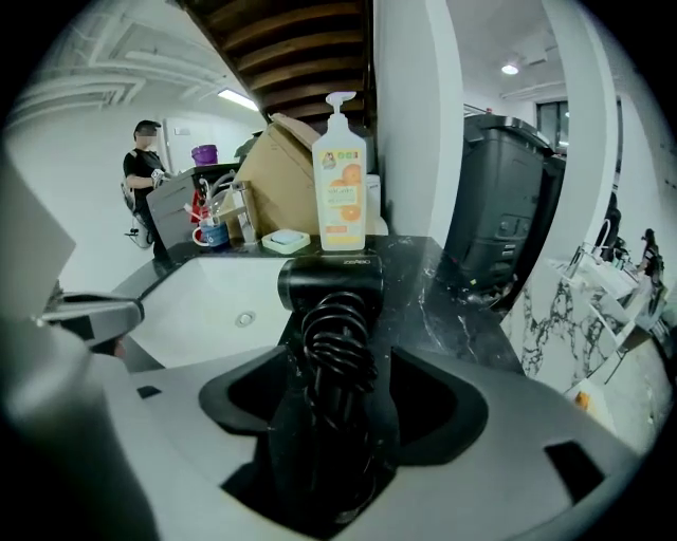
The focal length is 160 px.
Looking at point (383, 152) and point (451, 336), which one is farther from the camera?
point (383, 152)

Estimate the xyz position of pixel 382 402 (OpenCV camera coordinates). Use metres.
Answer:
(0.040, 0.118, 0.114)

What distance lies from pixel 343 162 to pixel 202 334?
353mm

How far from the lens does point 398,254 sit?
0.329m

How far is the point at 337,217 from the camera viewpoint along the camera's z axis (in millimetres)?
305

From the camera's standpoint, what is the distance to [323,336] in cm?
11.6

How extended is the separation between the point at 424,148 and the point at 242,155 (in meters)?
1.320

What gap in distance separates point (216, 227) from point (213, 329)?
0.332m

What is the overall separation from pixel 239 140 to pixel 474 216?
379.7cm

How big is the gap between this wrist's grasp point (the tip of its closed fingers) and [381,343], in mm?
87

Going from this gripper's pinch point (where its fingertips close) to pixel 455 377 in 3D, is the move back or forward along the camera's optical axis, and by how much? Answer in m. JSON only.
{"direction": "back", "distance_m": 0.053}

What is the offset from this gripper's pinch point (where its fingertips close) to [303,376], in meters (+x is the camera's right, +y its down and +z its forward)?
(-0.027, 0.053, 0.031)

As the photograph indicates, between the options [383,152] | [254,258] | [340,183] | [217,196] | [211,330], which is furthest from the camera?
[383,152]

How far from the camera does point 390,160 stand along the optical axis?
1205mm

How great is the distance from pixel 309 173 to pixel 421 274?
0.319m

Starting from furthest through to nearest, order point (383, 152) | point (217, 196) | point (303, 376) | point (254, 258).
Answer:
1. point (383, 152)
2. point (217, 196)
3. point (254, 258)
4. point (303, 376)

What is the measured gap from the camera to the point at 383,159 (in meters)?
1.504

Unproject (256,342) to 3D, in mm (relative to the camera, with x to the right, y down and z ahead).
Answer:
(-98, 90, 172)

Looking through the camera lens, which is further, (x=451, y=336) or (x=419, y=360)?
(x=451, y=336)

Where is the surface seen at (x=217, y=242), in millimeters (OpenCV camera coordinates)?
(-354, -77, 405)

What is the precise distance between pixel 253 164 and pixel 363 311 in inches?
16.64

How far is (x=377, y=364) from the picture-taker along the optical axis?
146 millimetres

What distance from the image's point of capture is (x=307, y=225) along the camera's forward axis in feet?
1.406

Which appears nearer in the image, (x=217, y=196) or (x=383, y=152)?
(x=217, y=196)

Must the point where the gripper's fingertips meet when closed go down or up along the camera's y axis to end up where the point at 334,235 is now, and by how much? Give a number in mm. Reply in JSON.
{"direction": "up", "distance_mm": 123}

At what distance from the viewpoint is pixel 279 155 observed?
1.011ft

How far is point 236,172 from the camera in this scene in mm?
754
